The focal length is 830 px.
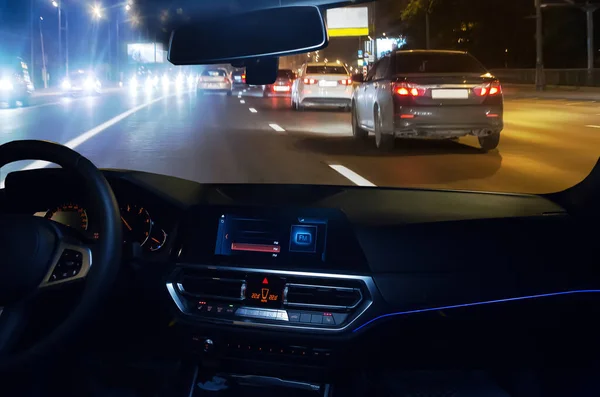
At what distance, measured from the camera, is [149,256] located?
3387 millimetres

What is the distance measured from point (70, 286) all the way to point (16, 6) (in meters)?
9.52

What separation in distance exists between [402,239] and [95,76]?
48714 mm

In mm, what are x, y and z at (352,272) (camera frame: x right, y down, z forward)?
(192, 270, 3020)

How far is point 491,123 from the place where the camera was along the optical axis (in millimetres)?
12273

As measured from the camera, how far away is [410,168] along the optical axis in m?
10.8

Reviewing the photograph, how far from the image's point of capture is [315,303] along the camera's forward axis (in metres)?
3.03

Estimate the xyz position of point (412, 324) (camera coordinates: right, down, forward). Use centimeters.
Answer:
(41, 46, 301)

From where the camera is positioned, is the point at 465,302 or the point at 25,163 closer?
the point at 465,302

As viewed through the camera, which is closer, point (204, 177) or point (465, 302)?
point (465, 302)

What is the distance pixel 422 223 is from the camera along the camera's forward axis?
3.19 m

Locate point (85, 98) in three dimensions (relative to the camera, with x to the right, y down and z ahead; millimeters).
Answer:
(-10217, -4763, 39375)

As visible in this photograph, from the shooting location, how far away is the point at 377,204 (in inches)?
151

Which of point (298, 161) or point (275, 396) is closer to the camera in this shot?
point (275, 396)

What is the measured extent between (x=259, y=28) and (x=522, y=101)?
106 feet

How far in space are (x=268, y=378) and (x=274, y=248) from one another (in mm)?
490

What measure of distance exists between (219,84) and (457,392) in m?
36.7

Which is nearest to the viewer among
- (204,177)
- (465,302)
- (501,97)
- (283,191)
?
(465,302)

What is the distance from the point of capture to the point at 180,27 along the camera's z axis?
3295mm

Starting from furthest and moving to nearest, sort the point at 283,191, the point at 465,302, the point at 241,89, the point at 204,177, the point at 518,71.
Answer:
the point at 518,71 > the point at 241,89 > the point at 204,177 > the point at 283,191 > the point at 465,302

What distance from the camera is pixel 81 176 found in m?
2.80

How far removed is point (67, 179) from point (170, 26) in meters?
0.83

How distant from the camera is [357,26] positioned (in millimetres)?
46031
